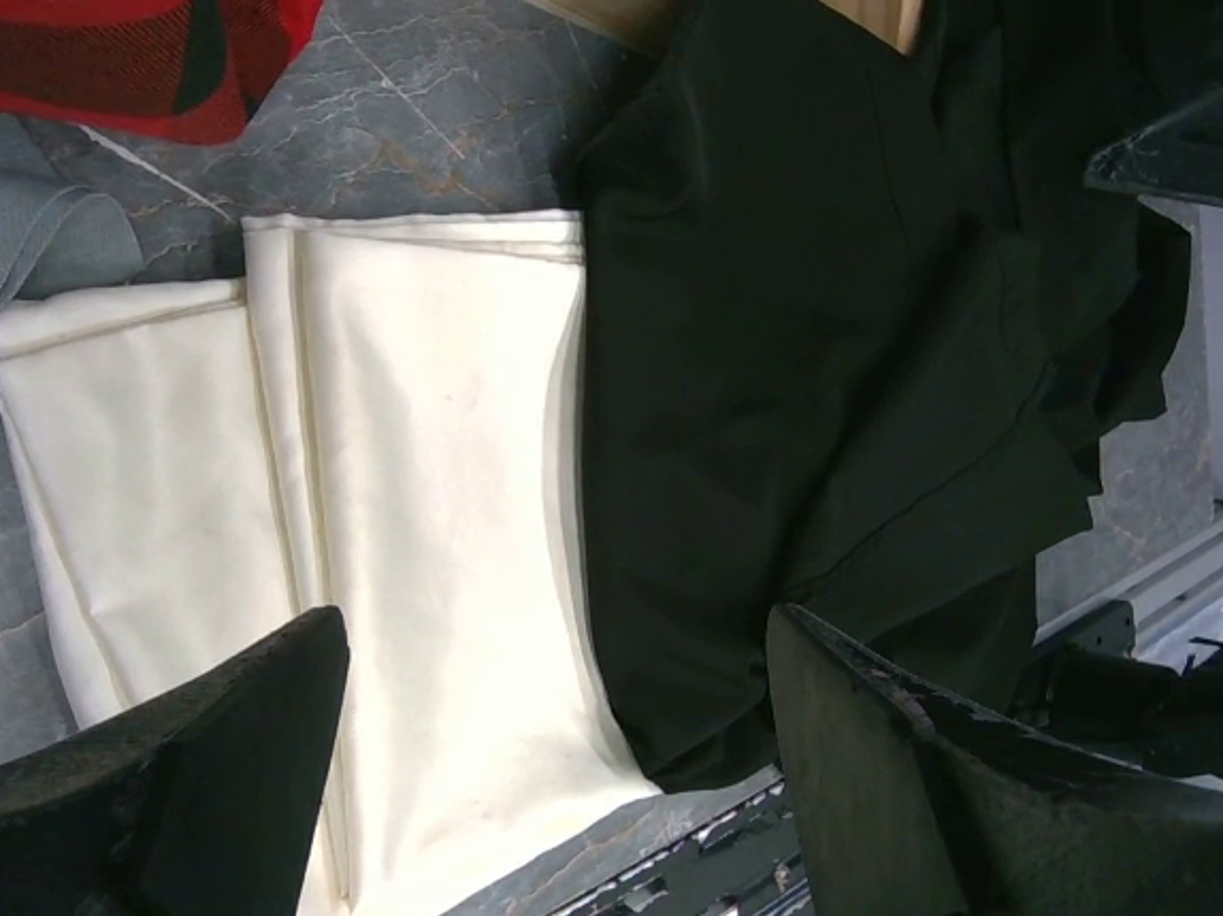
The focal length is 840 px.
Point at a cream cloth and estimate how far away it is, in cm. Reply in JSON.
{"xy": [335, 427], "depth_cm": 26.5}
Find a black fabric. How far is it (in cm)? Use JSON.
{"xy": [853, 256], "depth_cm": 34.9}
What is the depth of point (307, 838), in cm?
12.3
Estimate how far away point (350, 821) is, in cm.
28.0
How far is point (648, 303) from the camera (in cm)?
31.7
